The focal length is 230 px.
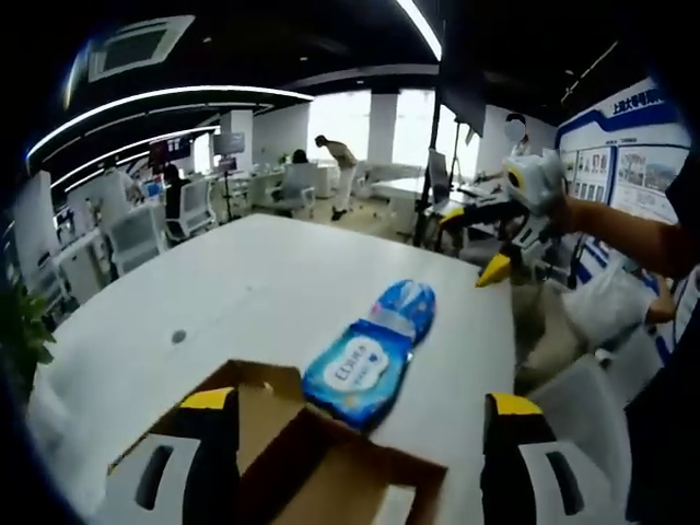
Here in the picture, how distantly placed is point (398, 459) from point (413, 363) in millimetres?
204

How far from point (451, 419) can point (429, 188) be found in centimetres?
90.0

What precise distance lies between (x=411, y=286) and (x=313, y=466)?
36.8 cm

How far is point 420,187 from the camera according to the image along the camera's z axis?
7.252 ft

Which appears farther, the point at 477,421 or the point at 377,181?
the point at 377,181

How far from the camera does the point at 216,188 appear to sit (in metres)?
3.454

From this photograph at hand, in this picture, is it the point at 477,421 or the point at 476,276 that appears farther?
the point at 476,276

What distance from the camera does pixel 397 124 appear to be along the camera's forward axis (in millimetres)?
3555

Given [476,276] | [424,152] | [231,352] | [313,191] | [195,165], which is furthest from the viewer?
[195,165]

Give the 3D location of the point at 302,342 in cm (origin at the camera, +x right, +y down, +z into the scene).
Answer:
(-10.6, 9.9, 39.7)

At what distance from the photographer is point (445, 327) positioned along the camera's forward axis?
17.68 inches

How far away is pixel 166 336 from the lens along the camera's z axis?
35.8 centimetres

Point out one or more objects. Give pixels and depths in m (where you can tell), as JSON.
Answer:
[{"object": "box", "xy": [317, 461], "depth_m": 0.222}, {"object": "blue wet-wipe pack", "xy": [358, 372], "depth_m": 0.310}, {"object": "wall poster", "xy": [636, 164]}, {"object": "blue patterned pack", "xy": [405, 308], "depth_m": 0.410}]

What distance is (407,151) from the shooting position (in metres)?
3.765

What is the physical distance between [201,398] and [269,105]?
6279mm

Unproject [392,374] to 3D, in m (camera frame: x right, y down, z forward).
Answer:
(0.043, 0.126, 0.316)

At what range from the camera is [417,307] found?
0.418 metres

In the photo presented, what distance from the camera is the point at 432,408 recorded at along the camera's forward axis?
29.8 centimetres
